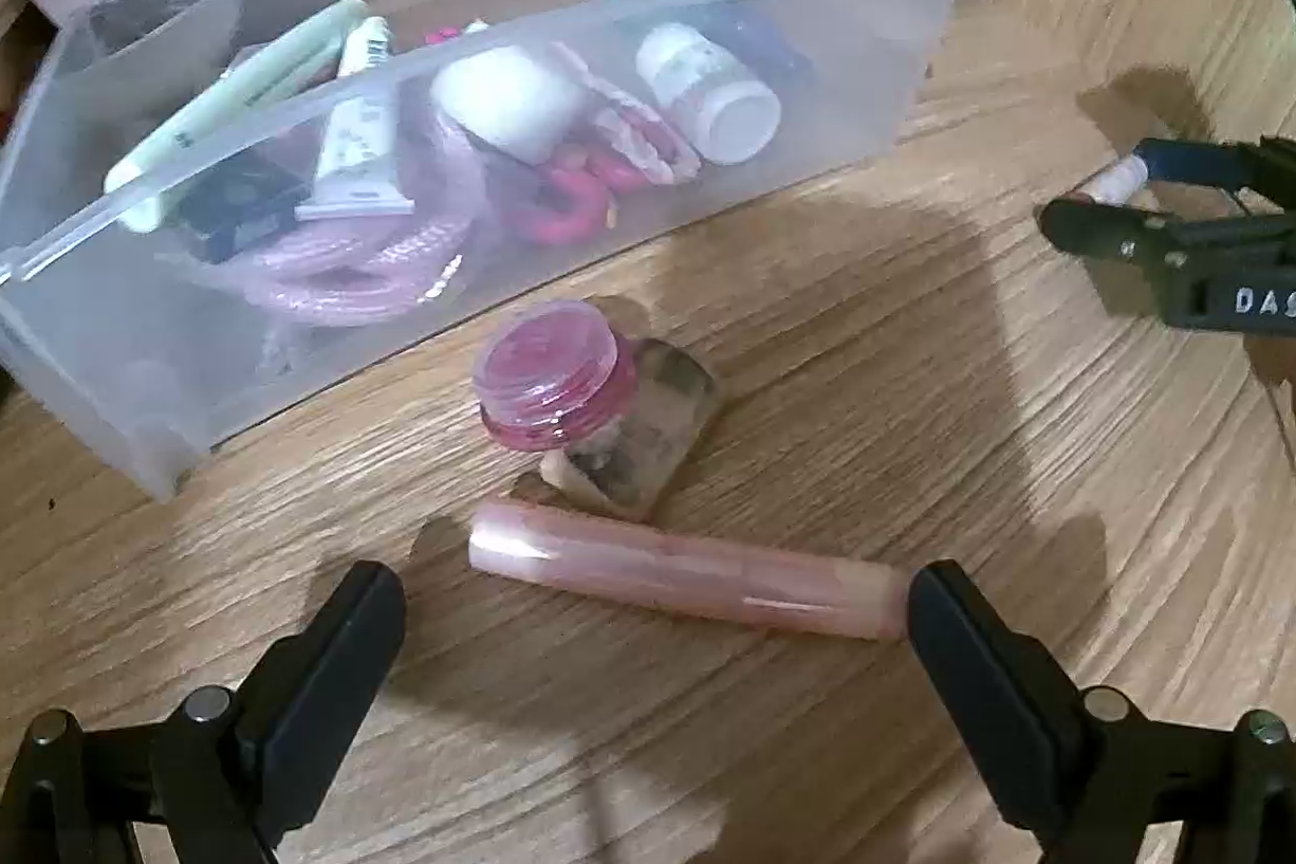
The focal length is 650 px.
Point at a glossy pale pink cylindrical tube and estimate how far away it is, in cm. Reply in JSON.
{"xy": [685, 573], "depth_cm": 11.3}
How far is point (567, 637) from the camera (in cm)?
11.8
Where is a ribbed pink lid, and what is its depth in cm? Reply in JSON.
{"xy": [553, 378], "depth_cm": 12.9}
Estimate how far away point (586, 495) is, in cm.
12.6
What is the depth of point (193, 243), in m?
0.090
